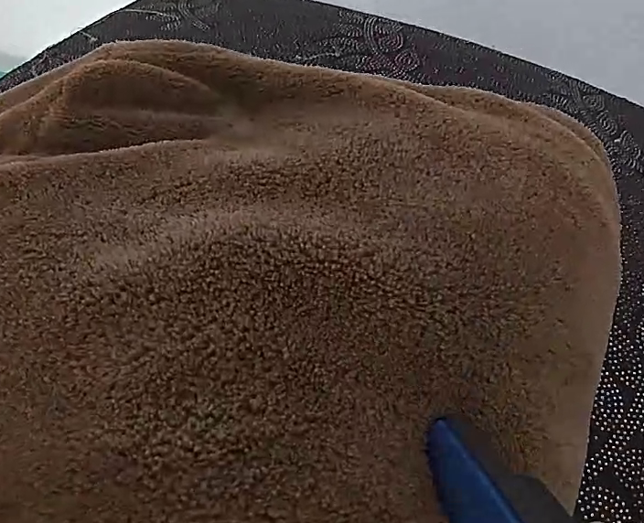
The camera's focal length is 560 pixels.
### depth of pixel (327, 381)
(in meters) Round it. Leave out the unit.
0.11

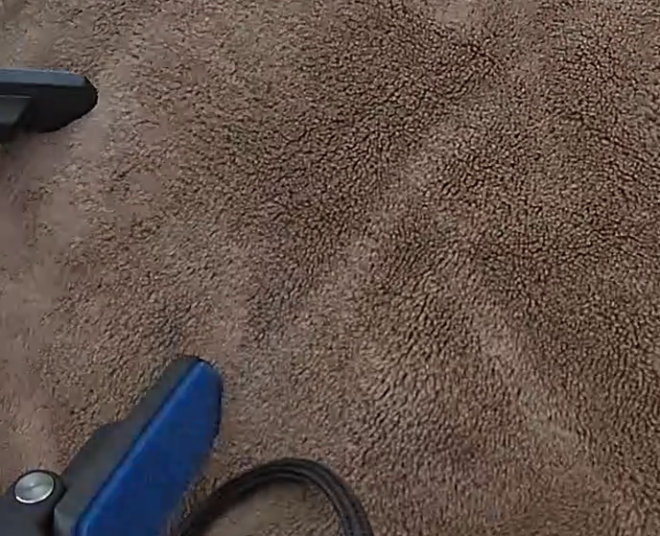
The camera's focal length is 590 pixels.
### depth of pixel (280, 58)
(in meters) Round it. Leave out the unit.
0.15

